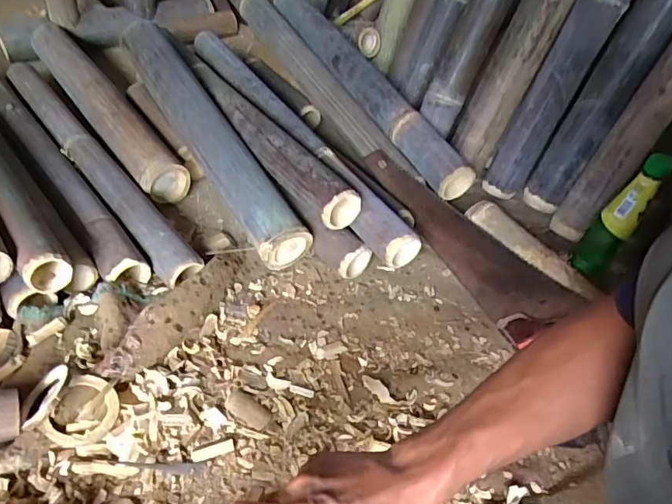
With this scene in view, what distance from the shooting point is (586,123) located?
2.769 ft

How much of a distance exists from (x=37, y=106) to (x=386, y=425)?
79.6 cm

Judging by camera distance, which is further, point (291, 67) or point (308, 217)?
point (291, 67)

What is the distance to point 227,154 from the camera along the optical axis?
2.435 feet

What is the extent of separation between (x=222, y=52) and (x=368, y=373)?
68.8cm

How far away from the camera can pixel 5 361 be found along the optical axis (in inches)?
21.81

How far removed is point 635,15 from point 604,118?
0.141 m

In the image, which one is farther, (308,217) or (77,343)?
(308,217)

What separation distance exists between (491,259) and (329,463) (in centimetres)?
45.0

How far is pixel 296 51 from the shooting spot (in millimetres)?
1007

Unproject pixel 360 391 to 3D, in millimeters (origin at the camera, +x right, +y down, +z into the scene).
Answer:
(28, 168, 606)

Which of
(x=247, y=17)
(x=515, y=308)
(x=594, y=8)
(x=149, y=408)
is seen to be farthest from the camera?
(x=247, y=17)

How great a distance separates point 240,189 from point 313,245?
13.4 cm

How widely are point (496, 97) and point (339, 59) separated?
11.23 inches

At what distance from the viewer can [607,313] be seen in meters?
0.392

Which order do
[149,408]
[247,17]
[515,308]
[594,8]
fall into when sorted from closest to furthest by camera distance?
[149,408], [515,308], [594,8], [247,17]

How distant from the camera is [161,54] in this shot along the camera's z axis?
0.834 m

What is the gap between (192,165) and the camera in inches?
33.03

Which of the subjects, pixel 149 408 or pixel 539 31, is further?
pixel 539 31

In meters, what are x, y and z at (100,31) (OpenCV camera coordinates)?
(-0.516, -0.482, 1.107)

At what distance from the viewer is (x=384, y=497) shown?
1.201 feet

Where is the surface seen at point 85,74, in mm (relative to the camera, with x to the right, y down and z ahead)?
(-460, -325, 919)

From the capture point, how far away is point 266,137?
2.524ft
